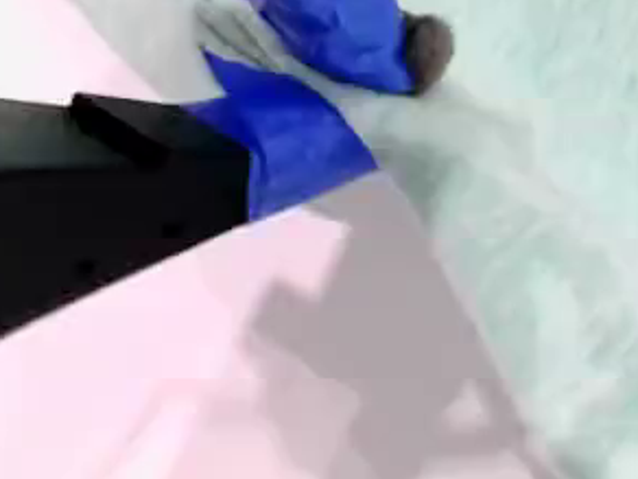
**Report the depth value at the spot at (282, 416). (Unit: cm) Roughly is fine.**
roughly 16 cm

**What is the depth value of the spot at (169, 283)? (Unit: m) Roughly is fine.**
roughly 0.18 m

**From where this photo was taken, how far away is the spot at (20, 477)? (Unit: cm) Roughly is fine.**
roughly 19 cm

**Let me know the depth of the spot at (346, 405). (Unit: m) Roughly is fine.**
roughly 0.15 m

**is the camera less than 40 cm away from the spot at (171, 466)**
yes

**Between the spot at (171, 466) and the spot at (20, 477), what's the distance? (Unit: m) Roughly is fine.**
roughly 0.04 m

